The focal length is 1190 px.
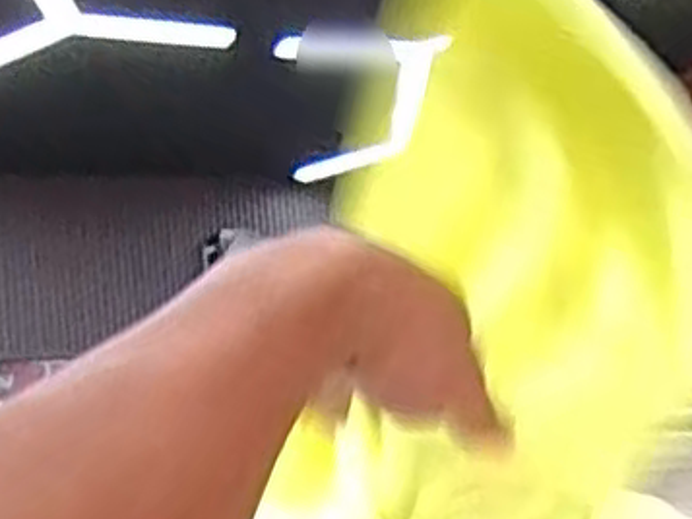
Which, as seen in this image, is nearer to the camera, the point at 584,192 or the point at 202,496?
the point at 202,496

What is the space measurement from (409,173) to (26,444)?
1.029 feet

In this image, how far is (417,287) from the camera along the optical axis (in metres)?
0.395

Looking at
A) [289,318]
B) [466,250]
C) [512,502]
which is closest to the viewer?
[289,318]

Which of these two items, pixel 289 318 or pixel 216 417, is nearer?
pixel 216 417

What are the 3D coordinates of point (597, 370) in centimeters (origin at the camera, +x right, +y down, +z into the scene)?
(10.7, 4.8, 51.8)

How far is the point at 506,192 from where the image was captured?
556 mm

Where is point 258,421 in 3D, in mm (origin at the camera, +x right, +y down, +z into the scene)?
(-23, 42, 311)

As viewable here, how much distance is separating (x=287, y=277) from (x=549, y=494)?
21.8cm

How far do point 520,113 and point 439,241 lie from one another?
68mm

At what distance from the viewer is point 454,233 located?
1.801 ft

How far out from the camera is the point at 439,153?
0.539 meters

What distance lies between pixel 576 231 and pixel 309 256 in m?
0.214

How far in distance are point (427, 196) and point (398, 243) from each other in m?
0.024

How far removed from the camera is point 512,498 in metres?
0.502

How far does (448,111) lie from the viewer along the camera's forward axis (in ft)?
1.760

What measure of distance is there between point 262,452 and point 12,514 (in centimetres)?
9.1

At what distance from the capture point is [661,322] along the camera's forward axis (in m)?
0.516

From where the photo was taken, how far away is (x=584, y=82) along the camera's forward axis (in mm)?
517

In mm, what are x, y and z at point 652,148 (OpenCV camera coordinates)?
(127, -46, 514)

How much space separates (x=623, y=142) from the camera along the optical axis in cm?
51.7

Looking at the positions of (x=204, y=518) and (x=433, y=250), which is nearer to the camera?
(x=204, y=518)

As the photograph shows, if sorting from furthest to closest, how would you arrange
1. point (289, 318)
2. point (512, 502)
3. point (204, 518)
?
point (512, 502)
point (289, 318)
point (204, 518)
